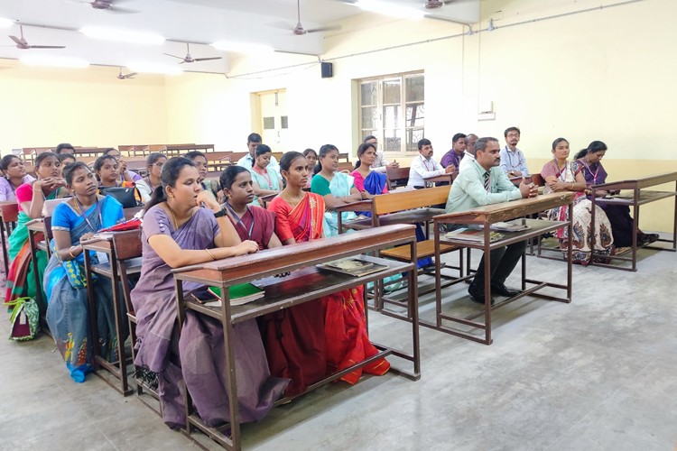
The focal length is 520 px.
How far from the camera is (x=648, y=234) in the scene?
539 cm

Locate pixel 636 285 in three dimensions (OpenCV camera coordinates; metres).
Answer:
(2.37, 0.48, 4.14)

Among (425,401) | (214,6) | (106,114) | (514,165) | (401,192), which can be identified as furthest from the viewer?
(106,114)

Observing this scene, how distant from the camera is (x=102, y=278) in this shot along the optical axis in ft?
9.38

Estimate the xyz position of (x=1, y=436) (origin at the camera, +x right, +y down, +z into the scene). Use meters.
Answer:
(-1.43, 0.89, 2.21)

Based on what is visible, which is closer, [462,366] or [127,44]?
[462,366]

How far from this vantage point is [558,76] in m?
6.62

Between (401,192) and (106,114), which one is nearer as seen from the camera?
(401,192)

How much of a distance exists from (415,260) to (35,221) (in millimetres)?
2360

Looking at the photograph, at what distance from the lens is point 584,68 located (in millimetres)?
6387

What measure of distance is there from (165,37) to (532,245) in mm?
6433

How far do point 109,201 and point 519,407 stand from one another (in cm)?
245

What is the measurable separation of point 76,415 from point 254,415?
2.87ft

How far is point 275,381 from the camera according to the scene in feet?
7.34

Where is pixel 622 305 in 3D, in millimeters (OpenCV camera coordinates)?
(1997, 562, 3666)

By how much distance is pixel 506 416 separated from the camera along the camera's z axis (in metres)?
2.24

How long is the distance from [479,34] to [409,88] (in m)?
1.60

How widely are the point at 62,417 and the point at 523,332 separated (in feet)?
8.37

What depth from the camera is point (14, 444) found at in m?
2.14

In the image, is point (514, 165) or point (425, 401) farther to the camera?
point (514, 165)

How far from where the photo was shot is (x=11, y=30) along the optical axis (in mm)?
8617

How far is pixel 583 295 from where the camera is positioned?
392 cm

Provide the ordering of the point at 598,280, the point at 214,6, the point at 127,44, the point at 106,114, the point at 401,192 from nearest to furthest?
the point at 401,192 → the point at 598,280 → the point at 214,6 → the point at 127,44 → the point at 106,114
